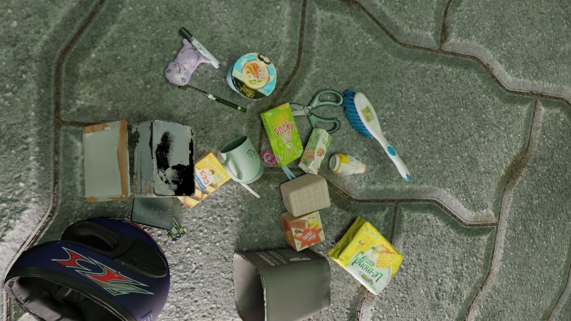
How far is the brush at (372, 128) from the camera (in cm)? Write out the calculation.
Edge pixels: (350, 90), (405, 180)
True span across the line of sight ≈ 31.0 cm
Span in pixels = √((405 - 350)² + (180 - 90)²) = 105 px
Focal length ≈ 410 px
Distance = focal length · true span / span in pixels = 410 · 31.0 / 105 = 121.0 cm
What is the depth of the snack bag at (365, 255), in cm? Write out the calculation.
Edge pixels: (344, 233), (393, 275)
True span across the line of sight ≈ 20.2 cm
Span in pixels = √((393 - 344)² + (275 - 233)²) = 65 px
Distance = focal length · true span / span in pixels = 410 · 20.2 / 65 = 127.4 cm
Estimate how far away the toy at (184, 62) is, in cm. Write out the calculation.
Edge pixels: (197, 50), (169, 82)
True span across the line of sight ≈ 10.2 cm
Span in pixels = √((197 - 169)² + (82 - 50)²) = 43 px
Distance = focal length · true span / span in pixels = 410 · 10.2 / 43 = 97.3 cm
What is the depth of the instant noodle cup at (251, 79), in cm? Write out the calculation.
Edge pixels: (226, 76), (276, 76)
True span across the line of sight ≈ 12.6 cm
Span in pixels = 276 - 226 = 50 px
Distance = focal length · true span / span in pixels = 410 · 12.6 / 50 = 103.3 cm
